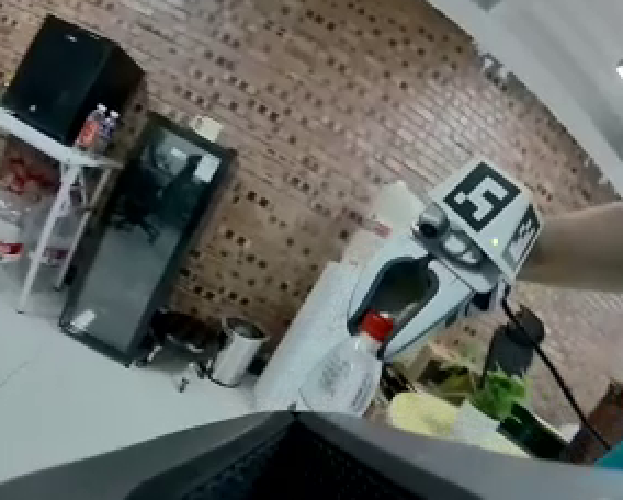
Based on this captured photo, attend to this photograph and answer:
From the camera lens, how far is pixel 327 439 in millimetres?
91

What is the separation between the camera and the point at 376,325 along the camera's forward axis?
28.0 centimetres

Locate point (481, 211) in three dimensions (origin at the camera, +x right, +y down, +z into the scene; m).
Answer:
(0.139, -0.032, 0.254)

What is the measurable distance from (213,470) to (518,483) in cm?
7.2

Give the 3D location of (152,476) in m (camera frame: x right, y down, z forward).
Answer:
(-0.037, 0.054, 0.064)

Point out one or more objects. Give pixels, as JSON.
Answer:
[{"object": "bottle", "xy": [347, 362]}]

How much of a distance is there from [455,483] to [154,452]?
0.076m

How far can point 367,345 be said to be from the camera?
0.279 metres

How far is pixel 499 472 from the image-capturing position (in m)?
0.063

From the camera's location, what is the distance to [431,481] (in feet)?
0.214

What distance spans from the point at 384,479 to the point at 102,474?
69mm

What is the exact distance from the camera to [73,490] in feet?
0.177

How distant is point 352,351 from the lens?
284mm

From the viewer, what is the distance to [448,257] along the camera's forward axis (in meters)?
0.266
